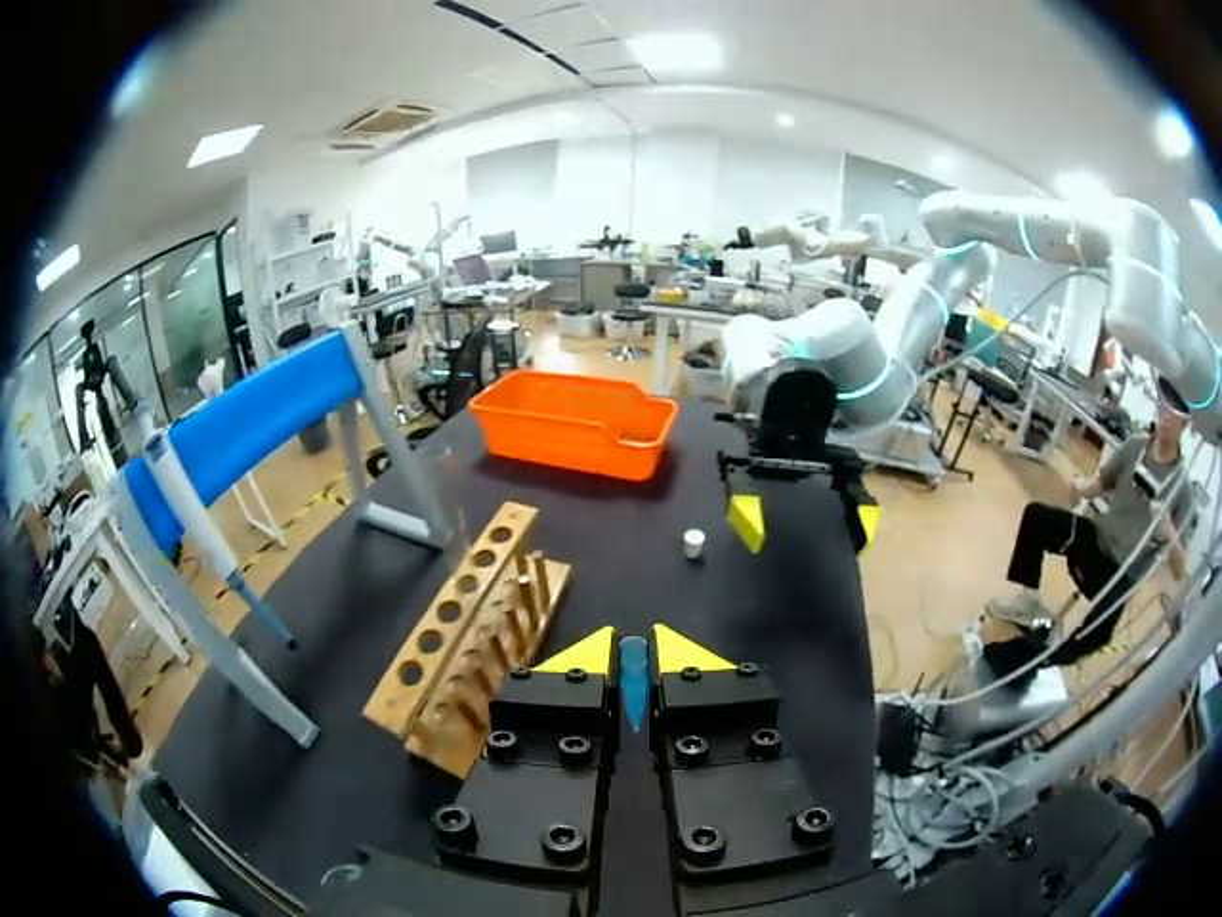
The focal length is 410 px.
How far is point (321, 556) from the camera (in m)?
0.411
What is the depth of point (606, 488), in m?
0.552
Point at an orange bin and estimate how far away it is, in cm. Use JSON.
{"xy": [548, 419], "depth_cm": 52.8}
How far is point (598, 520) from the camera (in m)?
0.497
